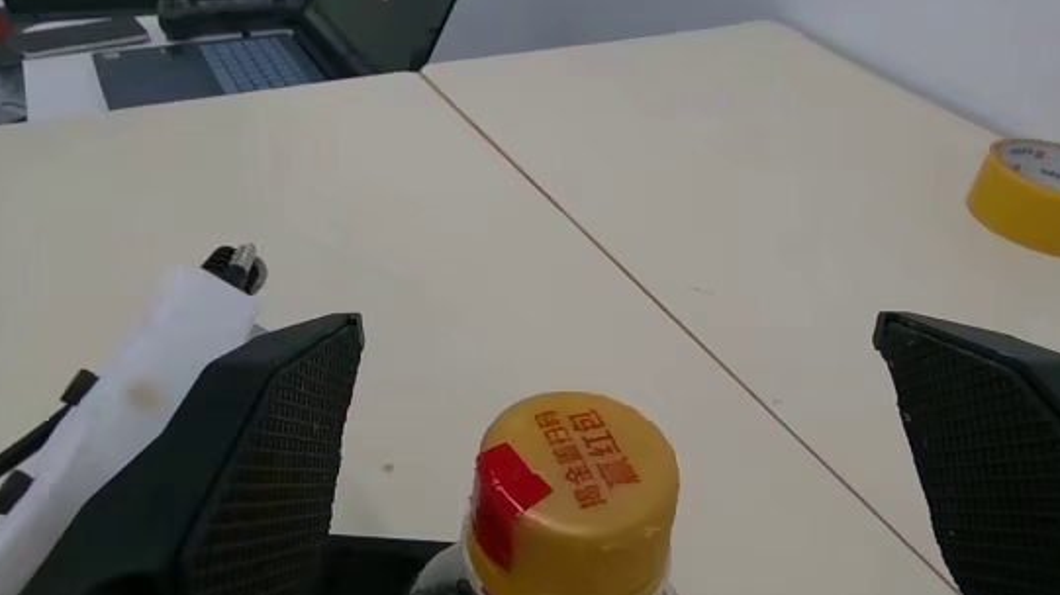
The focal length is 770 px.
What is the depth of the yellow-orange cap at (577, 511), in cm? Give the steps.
Physical size ≈ 2.8 cm
Edge pixels: (474, 495), (671, 527)
Size in the image = √((671 - 474)² + (527 - 495)²) = 200 px
Distance from the camera = focal length × physical size / size in the image = 770 × 2.8 / 200 = 10.8 cm
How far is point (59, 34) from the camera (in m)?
0.960
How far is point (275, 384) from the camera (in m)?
0.075
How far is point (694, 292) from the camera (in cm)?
41.3
